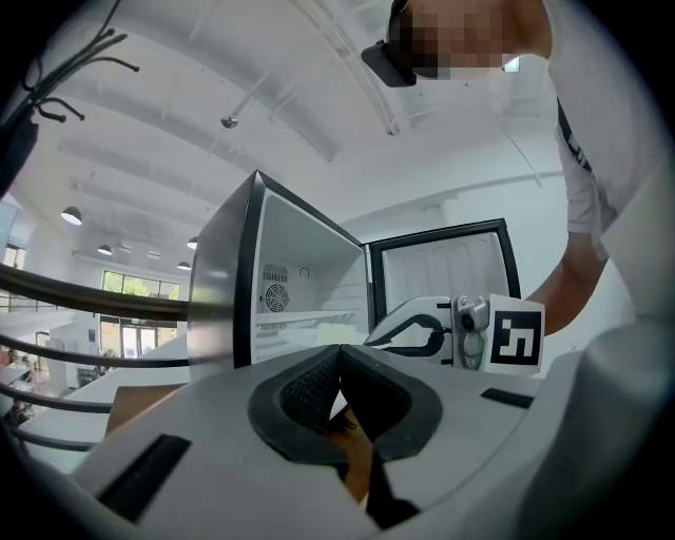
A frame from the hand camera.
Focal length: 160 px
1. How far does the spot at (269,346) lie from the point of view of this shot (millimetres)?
411 mm
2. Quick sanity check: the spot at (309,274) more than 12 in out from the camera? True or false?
true
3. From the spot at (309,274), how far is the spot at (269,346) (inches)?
11.4 in
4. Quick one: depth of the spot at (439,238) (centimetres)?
43.1 cm
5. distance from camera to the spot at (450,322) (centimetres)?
15.8 cm
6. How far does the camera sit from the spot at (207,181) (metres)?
2.996 m
